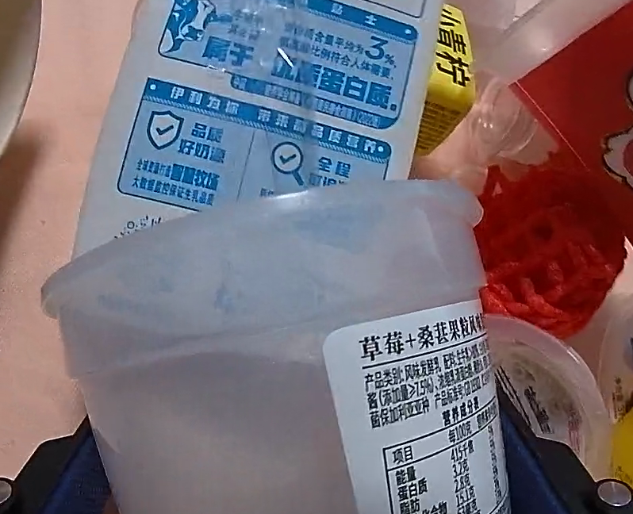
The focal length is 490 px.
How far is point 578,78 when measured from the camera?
0.100 metres

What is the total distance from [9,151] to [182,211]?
87 mm

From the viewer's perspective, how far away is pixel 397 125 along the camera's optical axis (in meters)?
0.081

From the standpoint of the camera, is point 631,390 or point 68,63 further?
point 631,390

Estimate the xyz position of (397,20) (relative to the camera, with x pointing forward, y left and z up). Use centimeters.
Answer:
(7.9, -1.5, 4.2)

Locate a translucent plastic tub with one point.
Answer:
[290, 464]

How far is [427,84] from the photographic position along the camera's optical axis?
0.268ft

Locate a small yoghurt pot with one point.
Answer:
(545, 390)

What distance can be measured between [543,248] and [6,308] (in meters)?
0.148

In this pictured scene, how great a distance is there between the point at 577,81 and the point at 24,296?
149 mm

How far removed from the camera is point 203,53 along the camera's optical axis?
0.241 feet

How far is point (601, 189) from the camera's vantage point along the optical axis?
12.1 cm

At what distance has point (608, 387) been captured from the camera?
0.517 feet

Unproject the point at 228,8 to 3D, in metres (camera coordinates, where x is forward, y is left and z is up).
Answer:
(0.074, 0.014, 0.042)

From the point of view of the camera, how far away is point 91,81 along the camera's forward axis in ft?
0.451

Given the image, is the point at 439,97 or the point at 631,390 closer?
the point at 439,97

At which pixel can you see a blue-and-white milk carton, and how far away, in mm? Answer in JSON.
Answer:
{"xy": [275, 66], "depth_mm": 76}

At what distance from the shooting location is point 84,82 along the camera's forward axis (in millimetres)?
137

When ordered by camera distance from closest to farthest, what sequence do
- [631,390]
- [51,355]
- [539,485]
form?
[539,485]
[51,355]
[631,390]

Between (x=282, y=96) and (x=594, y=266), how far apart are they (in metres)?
0.101
